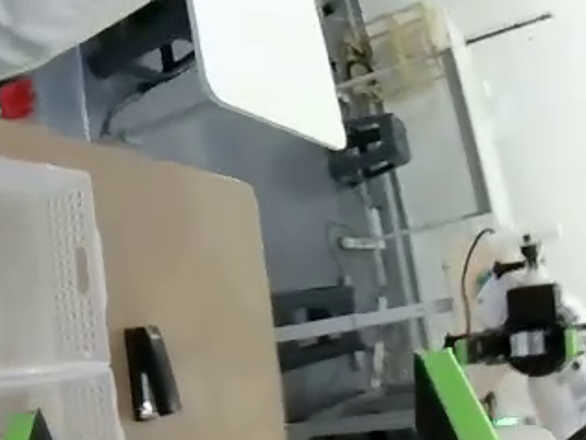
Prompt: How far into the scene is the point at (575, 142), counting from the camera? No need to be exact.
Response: 401 centimeters.

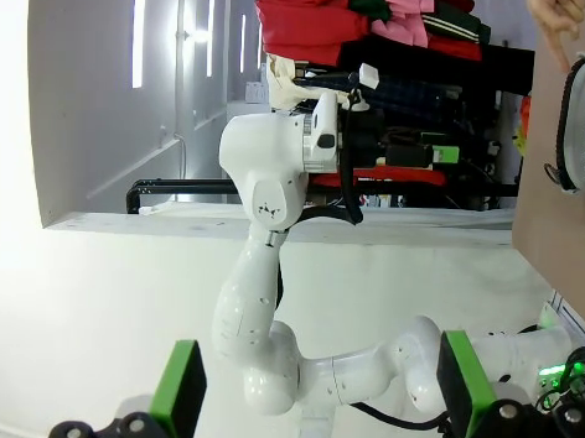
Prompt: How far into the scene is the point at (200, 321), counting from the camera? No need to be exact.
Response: 200 centimeters.

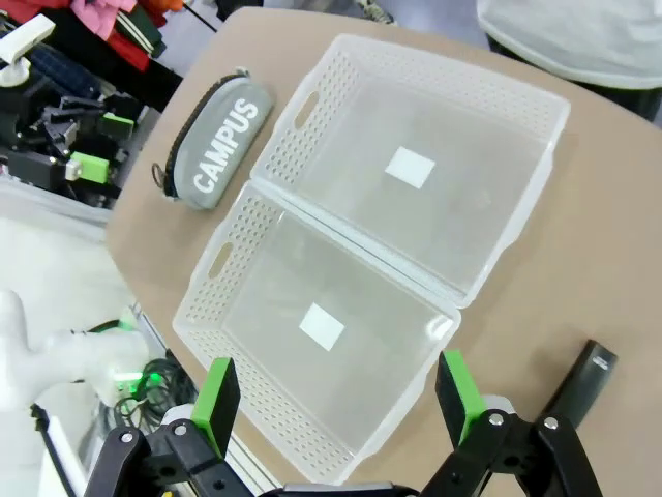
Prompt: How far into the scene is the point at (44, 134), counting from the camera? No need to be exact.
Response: 28 centimeters.

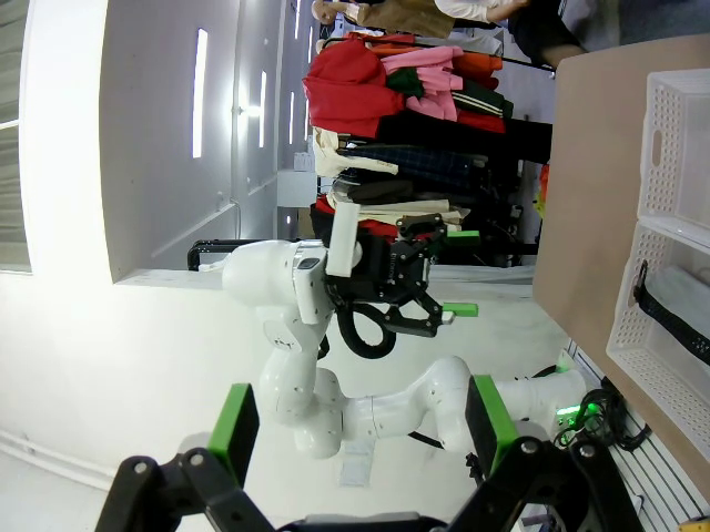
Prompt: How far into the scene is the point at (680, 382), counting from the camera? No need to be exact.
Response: 42 centimeters.

